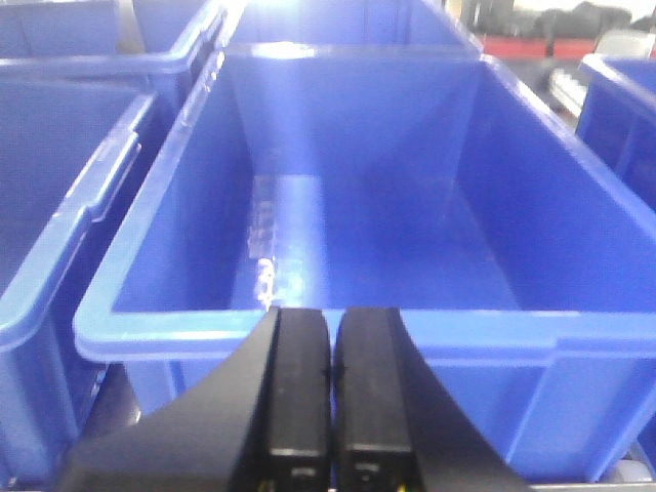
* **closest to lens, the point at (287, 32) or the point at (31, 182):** the point at (31, 182)
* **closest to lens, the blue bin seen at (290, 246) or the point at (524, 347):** the point at (524, 347)
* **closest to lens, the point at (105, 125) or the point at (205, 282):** the point at (205, 282)
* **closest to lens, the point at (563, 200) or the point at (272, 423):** the point at (272, 423)
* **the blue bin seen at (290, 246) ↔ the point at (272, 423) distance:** 0.50 m
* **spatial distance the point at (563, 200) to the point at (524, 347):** 0.23 m
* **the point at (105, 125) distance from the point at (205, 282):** 0.21 m
